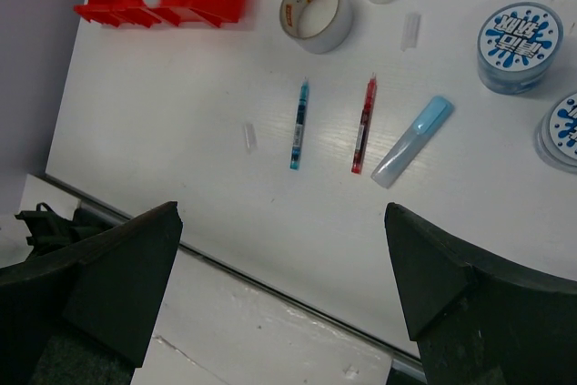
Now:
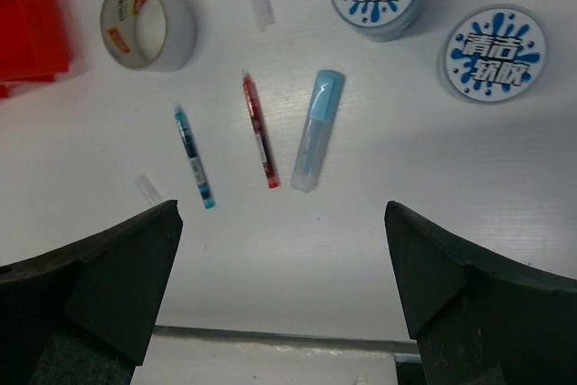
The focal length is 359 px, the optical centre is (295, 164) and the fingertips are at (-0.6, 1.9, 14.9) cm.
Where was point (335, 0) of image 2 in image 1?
[480, 41]
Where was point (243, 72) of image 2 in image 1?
[372, 74]
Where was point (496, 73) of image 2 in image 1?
out of view
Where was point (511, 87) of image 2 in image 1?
out of view
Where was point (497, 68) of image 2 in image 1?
out of view
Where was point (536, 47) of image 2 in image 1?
out of view
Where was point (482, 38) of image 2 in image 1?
out of view
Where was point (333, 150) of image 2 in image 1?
[419, 161]
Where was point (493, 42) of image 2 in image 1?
out of view
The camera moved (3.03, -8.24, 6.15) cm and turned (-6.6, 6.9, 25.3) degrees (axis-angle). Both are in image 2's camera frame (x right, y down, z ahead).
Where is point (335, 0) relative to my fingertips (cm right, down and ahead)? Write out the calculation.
In image 1: (480, 41)
Lens distortion: small
With the camera's turn undone = (480, 41) rotated by (6.6, -6.9, -25.3) degrees = (360, -60)
Parallax in y = -60 - 0 = -60 px
Pixels from centre = -60 - 164 = -224 px
Depth = (focal length * move down - pixels from centre * move ahead) / parallax = (359 * (-8.24) - (-224) * 6.15) / (-60) = (-2958.16 - (-1377.6)) / (-60) = -1580.56 / (-60) = 26.3 cm
Right of the camera ≈ 2.9 cm
Down from the camera ≈ -12.2 cm
Offset = (right, down, depth) - fingertips = (2.9, -12.2, 26.3) - (-0.6, 1.9, 14.9) = (3.5, -14.1, 11.4) cm
Would closing now pinch that exact spot? no
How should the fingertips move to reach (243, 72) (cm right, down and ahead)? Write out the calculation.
In image 1: (372, 74)
Lens distortion: small
With the camera's turn undone = (372, 74) rotated by (6.6, -6.9, -25.3) degrees = (275, 15)
Parallax in y = 15 - 72 = -57 px
Pixels from centre = 15 - 164 = -149 px
Depth = (focal length * move down - pixels from centre * move ahead) / parallax = (359 * (-8.24) - (-149) * 6.15) / (-57) = (-2958.16 - (-916.35)) / (-57) = -2041.81 / (-57) = 35.8 cm
Right of the camera = (x - centre x) * depth / focal length = (243 - 295) * 35.8 / 359 = -5.2 cm
Down from the camera = (y - centre y) * depth / focal length = (72 - 164) * 35.8 / 359 = -9.2 cm
Offset = (right, down, depth) - fingertips = (-5.2, -9.2, 35.8) - (-0.6, 1.9, 14.9) = (-4.6, -11.1, 20.9) cm
Would closing now pinch that exact spot? no
